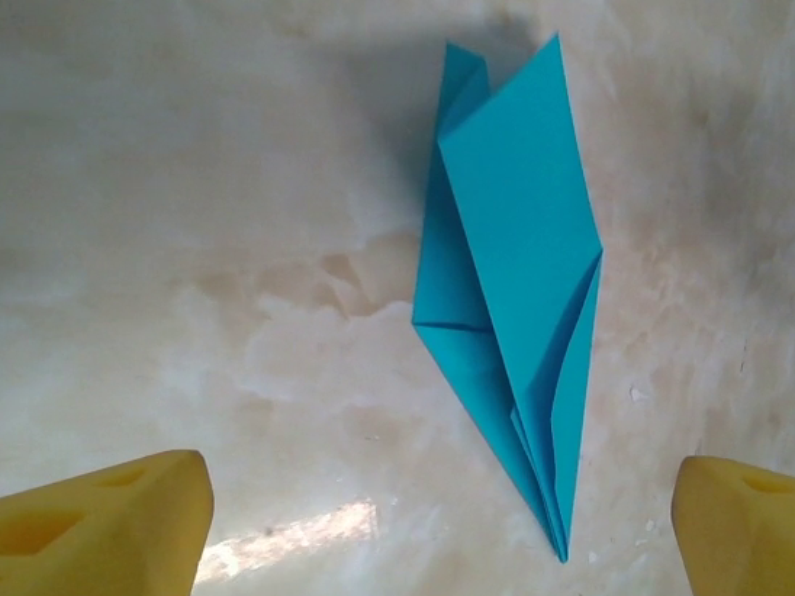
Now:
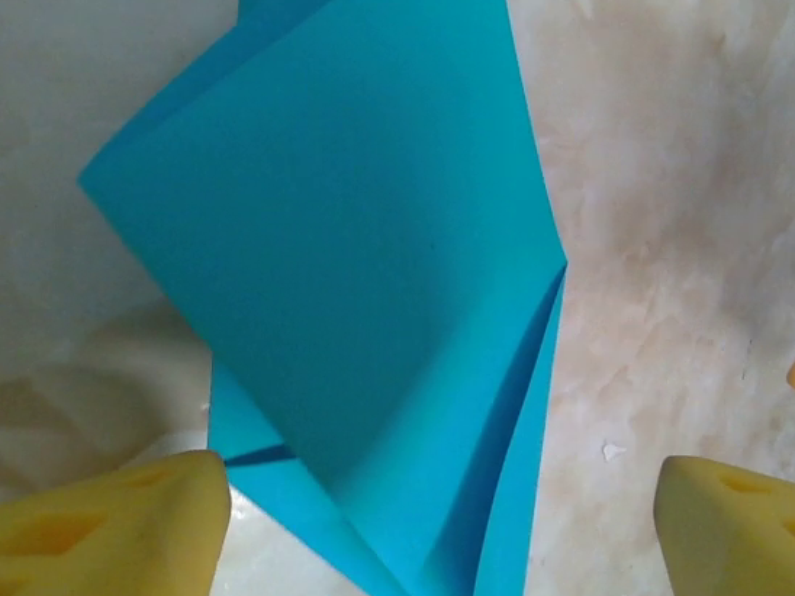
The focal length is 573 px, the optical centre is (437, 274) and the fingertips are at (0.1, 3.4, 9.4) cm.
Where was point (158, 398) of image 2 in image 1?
[393, 280]
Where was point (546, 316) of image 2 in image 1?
[589, 280]
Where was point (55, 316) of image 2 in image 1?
[359, 227]
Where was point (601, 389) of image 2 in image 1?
[628, 345]
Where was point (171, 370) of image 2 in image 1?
[400, 267]
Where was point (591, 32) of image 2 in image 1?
[616, 109]
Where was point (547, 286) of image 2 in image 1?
[590, 261]
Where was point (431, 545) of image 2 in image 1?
[527, 388]
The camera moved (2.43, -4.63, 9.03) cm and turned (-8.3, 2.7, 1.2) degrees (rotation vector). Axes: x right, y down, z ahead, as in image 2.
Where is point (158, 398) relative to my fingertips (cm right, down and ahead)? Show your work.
Same point in image 1: (393, 280)
Lens distortion: small
Without the rotation = (393, 280) rotated by (8.3, -2.7, -1.2) degrees = (364, 198)
Parallax in x = 364 − 158 = 206 px
Pixels from centre = 364 − 437 = -73 px
Depth = (focal length × move right − pixels from centre × move ahead) ÷ parallax = (573 × 2.43 − (-73) × 9.03) ÷ 206 = (1392.39 − (-659.19)) ÷ 206 = 2051.58 ÷ 206 = 10.0 cm
Right of the camera = (x − centre x) × depth ÷ focal length = (158 − 437) × 10.0 ÷ 573 = -4.9 cm
Down from the camera = (y − centre y) × depth ÷ focal length = (398 − 274) × 10.0 ÷ 573 = 2.2 cm
From the fingertips = (right, down, depth) − fingertips = (-4.9, 2.2, 10.0) − (0.1, 3.4, 9.4) = (-5.0, -1.2, 0.6) cm
If I closed now, would that point be between the fingertips? maybe
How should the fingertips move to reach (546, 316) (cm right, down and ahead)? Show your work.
Same point in image 1: (589, 280)
Lens distortion: small
Without the rotation = (589, 280) rotated by (8.3, -2.7, -1.2) degrees = (561, 194)
Parallax in y = 194 − 316 = -122 px
Pixels from centre = 194 − 274 = -80 px
Depth = (focal length × move down − pixels from centre × move ahead) ÷ parallax = (573 × (-4.63) − (-80) × 9.03) ÷ (-122) = (-2652.99 − (-722.4)) ÷ (-122) = -1930.59 ÷ (-122) = 15.8 cm
Right of the camera = (x − centre x) × depth ÷ focal length = (546 − 437) × 15.8 ÷ 573 = 3.0 cm
Down from the camera = (y − centre y) × depth ÷ focal length = (316 − 274) × 15.8 ÷ 573 = 1.2 cm
From the fingertips = (right, down, depth) − fingertips = (3.0, 1.2, 15.8) − (0.1, 3.4, 9.4) = (2.9, -2.2, 6.4) cm
If I closed now, would that point be between the fingertips? no
